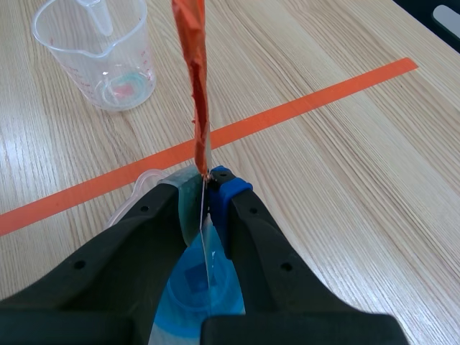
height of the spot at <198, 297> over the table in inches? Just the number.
0.6
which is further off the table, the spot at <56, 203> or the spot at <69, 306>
spot at <69, 306>
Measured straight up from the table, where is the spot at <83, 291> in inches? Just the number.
6.6
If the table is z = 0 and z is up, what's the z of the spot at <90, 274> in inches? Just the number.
6.6
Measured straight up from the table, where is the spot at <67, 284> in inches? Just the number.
6.6
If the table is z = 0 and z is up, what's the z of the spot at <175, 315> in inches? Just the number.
0.7
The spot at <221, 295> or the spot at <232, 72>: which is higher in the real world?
spot at <221, 295>
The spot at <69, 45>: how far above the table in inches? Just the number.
2.3
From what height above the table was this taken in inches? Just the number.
9.2
